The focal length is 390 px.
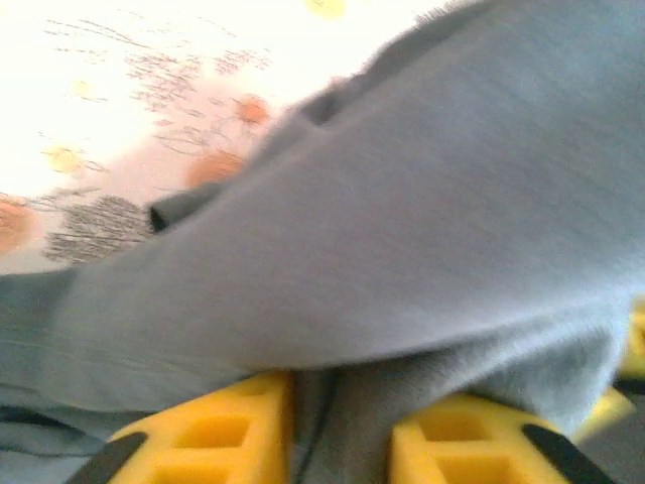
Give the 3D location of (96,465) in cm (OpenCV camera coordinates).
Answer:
(-3.4, 3.3, 5.7)

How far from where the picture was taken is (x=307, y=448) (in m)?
0.086

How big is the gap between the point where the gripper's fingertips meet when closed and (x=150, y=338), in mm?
48

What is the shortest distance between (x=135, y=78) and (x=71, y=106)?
1.46 inches

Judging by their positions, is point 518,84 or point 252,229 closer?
point 518,84

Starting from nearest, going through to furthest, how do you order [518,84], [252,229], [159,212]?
[518,84]
[252,229]
[159,212]

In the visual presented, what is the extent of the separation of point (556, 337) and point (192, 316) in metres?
0.074

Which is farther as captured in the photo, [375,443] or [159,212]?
[159,212]

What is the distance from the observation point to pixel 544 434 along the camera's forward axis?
0.203ft

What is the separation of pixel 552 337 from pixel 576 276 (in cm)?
1.4

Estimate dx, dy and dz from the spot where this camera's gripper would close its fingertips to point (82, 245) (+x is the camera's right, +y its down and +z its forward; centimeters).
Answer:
(-11.6, -3.3, 8.9)

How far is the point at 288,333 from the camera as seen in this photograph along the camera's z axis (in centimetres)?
7.4

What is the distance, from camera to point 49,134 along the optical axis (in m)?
0.190

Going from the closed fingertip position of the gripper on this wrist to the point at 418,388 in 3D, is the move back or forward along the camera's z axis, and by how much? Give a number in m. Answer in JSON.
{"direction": "back", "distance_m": 0.025}

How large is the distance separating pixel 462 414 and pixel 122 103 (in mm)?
219

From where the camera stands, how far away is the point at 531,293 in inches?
2.45

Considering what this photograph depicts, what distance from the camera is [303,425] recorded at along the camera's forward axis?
0.085 meters

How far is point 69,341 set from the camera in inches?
5.36

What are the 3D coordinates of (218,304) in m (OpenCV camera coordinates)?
(-0.023, 0.013, 0.084)

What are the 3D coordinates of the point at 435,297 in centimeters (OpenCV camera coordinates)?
(1.8, 0.9, 6.5)

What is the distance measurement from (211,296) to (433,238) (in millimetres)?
49

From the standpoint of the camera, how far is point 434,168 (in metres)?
0.065

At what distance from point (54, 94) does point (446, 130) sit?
213 mm

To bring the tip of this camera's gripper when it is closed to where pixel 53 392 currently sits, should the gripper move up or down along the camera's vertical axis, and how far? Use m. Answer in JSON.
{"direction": "down", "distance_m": 0.020}

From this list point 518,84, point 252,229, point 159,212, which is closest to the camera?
point 518,84

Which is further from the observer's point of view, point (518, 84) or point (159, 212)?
point (159, 212)

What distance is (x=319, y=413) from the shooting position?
0.083m
